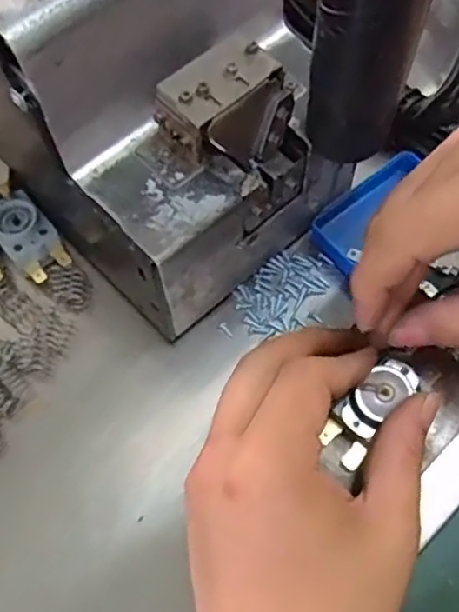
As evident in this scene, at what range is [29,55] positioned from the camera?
21.2cm

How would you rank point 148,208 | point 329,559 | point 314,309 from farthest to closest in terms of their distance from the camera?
point 314,309
point 148,208
point 329,559

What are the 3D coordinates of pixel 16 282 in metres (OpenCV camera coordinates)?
(-0.108, -0.011, 0.329)

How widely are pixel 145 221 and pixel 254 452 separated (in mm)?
100

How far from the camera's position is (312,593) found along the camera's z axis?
0.203 metres

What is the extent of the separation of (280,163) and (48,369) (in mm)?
146

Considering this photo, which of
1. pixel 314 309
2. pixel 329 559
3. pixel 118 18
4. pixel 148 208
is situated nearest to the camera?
pixel 329 559

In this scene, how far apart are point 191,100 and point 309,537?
16.1cm

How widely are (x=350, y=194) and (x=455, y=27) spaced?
0.215 m

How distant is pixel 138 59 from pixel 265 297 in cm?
12.9

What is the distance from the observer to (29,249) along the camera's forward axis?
1.060 feet

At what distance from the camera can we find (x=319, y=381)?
9.13 inches

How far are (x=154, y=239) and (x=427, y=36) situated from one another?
0.326 meters

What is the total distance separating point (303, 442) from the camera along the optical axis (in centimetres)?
21.4

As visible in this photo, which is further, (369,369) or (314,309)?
(314,309)

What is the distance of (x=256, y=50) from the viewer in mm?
253

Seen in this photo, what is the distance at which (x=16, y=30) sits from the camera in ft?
0.684

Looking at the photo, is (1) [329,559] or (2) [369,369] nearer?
(1) [329,559]

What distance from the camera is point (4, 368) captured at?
30.6cm

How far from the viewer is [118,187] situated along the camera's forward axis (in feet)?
0.850

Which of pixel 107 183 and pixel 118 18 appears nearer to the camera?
pixel 118 18

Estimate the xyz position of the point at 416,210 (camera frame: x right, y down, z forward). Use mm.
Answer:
(63, -31, 215)

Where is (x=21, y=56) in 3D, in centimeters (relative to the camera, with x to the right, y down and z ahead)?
(-6.6, -7.9, 21.1)
